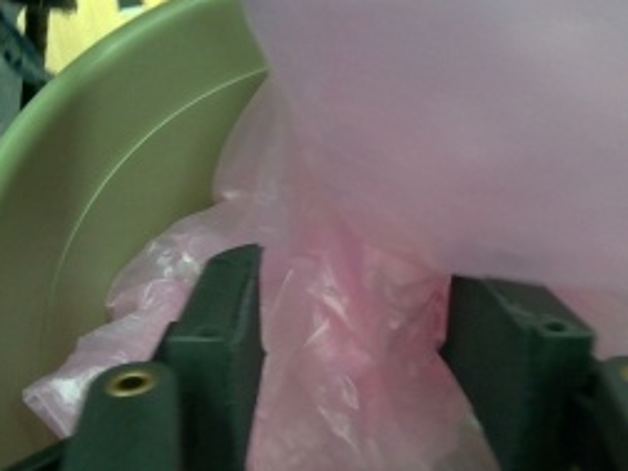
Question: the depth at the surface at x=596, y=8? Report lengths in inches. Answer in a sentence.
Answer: The surface at x=596, y=8 lies at roughly 2.9 inches from the camera.

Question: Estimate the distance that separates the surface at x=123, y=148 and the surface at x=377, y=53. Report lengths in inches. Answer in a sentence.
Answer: A string stretched from the surface at x=123, y=148 to the surface at x=377, y=53 would measure 3.9 inches.

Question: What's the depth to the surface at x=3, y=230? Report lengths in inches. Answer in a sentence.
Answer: The estimated depth of the surface at x=3, y=230 from the camera is 4.8 inches.

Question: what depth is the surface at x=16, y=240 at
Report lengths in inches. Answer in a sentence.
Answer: The surface at x=16, y=240 lies at roughly 5.0 inches from the camera.

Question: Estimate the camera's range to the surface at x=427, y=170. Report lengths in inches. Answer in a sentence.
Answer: Looking through the camera, the surface at x=427, y=170 is about 3.4 inches away.

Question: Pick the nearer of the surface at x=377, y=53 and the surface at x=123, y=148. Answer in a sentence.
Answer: When the surface at x=377, y=53 and the surface at x=123, y=148 are compared by distance to the camera, the closer is the surface at x=377, y=53.

